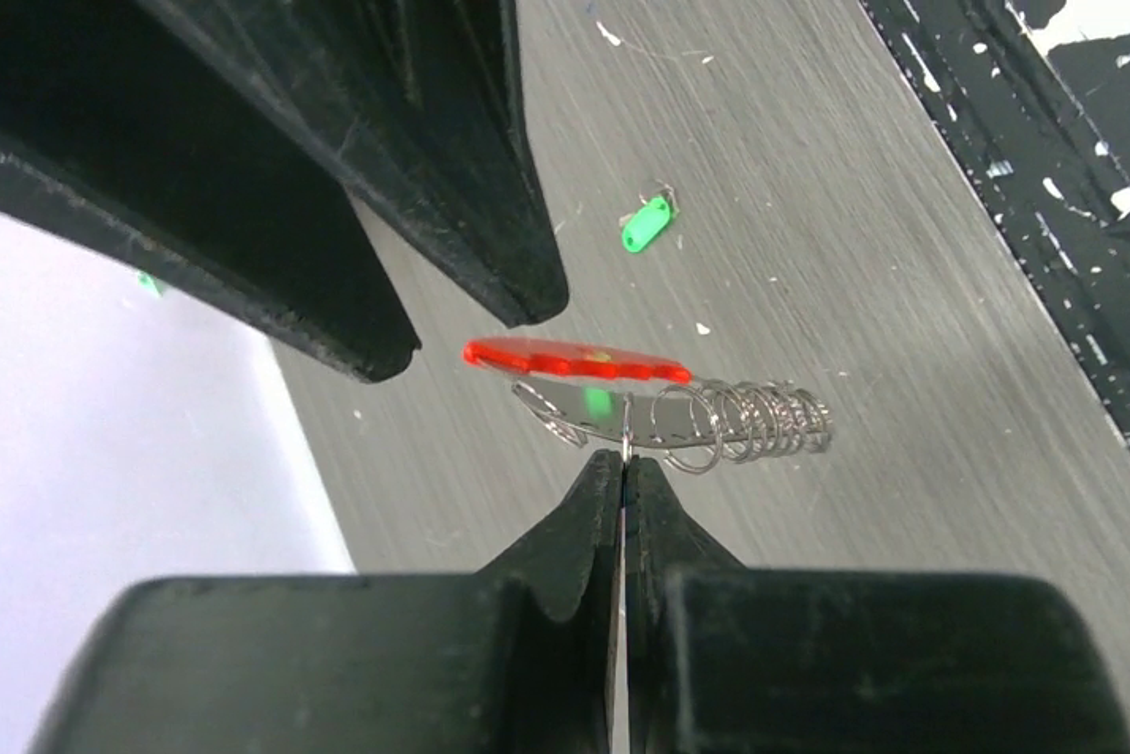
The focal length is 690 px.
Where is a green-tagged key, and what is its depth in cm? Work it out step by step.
Position in the image: (648, 222)
Opposite edges: (625, 244), (670, 202)
Apparent size = sqrt((670 - 625)^2 + (244 - 202)^2) = 62 px
Physical size: about 4.7 cm
Distance = focal length * physical size / apparent size = 690 * 4.7 / 62 = 52.3 cm
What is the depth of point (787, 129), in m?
0.442
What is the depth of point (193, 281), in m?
0.092
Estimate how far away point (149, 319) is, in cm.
75.4
